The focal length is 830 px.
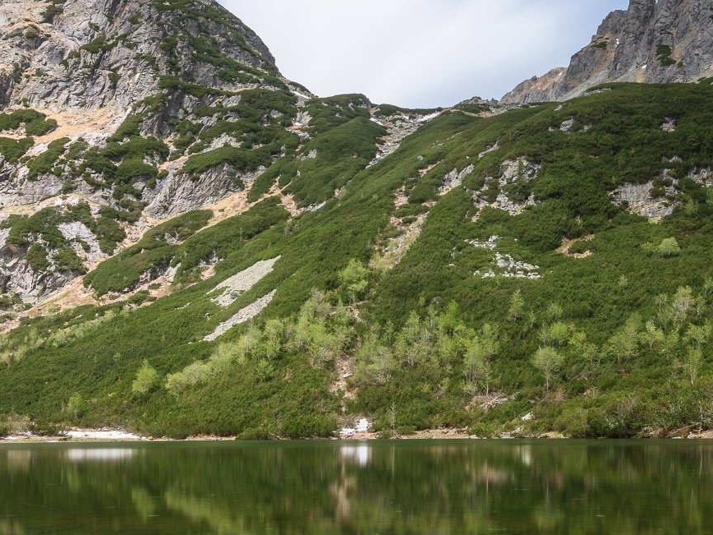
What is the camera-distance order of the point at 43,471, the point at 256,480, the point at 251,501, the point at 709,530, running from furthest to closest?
the point at 43,471 → the point at 256,480 → the point at 251,501 → the point at 709,530

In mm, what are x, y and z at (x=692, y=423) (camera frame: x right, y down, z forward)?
(25933, 12092, 62388)

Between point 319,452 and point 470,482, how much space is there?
97.4 ft

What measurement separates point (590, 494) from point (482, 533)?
8.64 m

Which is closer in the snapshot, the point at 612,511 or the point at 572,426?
the point at 612,511

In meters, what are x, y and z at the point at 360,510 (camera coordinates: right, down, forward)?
(0.25, 7.33, 26.23)

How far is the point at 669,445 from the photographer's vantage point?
177 feet

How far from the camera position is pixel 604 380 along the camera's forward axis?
7573 cm

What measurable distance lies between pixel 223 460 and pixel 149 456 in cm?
979

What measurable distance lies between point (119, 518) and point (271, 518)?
4.80m

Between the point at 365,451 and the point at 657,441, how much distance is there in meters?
20.8

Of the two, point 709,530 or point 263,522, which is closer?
point 709,530

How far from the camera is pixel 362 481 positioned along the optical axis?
119 feet

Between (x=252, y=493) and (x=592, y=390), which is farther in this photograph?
(x=592, y=390)

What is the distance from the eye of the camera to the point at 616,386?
242ft

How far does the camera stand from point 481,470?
129 ft

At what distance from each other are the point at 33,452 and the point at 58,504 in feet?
149

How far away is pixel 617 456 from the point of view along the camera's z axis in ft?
149

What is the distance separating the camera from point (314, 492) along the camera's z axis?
1266 inches

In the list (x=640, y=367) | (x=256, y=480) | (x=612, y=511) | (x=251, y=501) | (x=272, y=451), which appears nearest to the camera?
(x=612, y=511)

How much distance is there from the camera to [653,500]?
25052 mm

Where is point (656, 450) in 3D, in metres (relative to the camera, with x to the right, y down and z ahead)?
(17.90, 10.93, 48.60)

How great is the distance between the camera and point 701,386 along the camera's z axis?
214 feet
